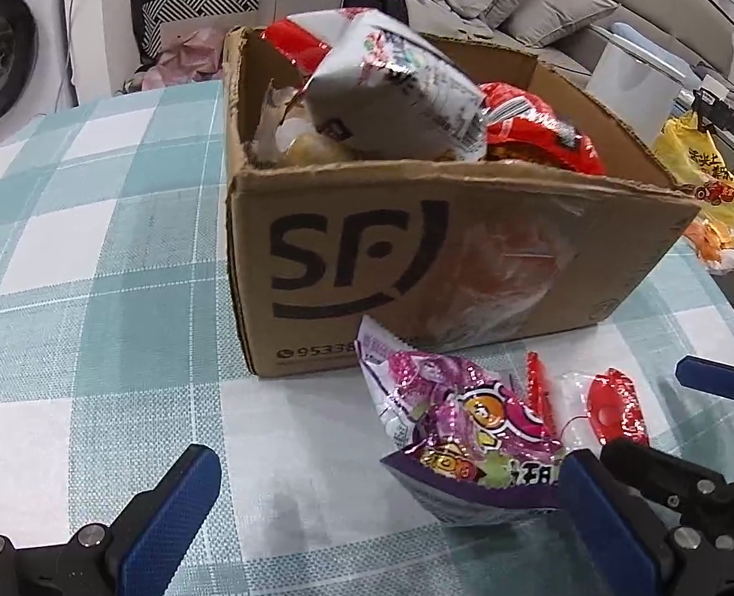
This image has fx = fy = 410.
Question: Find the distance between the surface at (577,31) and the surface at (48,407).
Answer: 1.847 m

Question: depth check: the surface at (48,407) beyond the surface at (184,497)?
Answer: yep

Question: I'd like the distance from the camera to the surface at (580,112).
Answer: 0.200 m

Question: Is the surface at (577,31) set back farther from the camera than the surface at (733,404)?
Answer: yep

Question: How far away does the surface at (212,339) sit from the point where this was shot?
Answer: 0.178 m

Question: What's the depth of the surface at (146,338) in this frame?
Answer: 0.173 m

